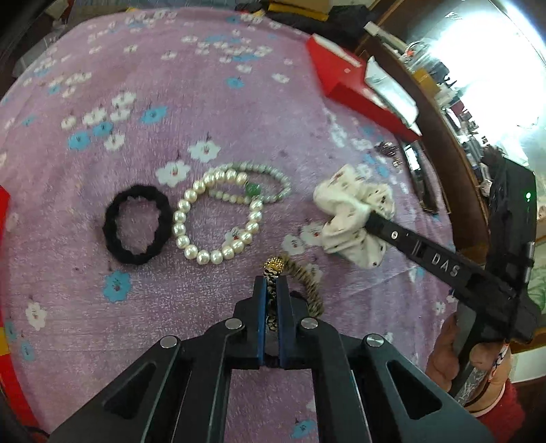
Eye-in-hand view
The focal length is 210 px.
Pixel [446, 160] vs pixel [95, 216]: is the first one nearer the camera? (yes/no)
no
Checking: how far is pixel [318, 145] from my camera right now? I need it in m.
0.221
Taking 0.1m as the threshold, is pixel [217, 253] beyond it from the camera? (yes/no)
yes
Could you estimate how far pixel [402, 336] is from the camera? I need it in m.
0.193
I'd like the distance from the camera to pixel [112, 290]. I need it in m.
0.107
Range to pixel [281, 170]? I need it in m.
0.190
